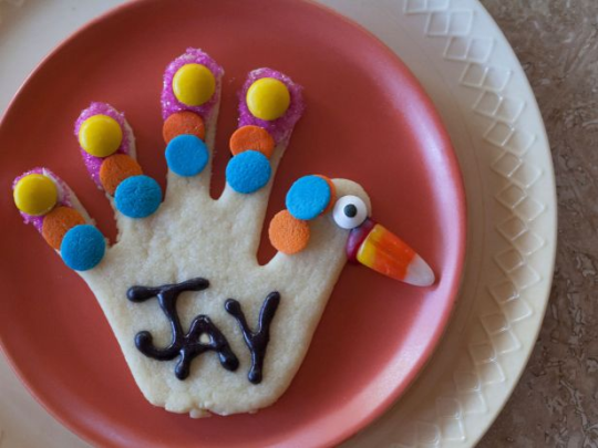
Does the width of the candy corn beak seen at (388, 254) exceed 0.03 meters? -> No.
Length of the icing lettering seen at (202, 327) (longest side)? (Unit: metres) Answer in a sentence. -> The overall length of the icing lettering seen at (202, 327) works out to 0.043 meters.
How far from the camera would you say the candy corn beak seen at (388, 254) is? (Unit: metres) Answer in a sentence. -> Measured from the camera, the candy corn beak seen at (388, 254) is 0.268 meters away.
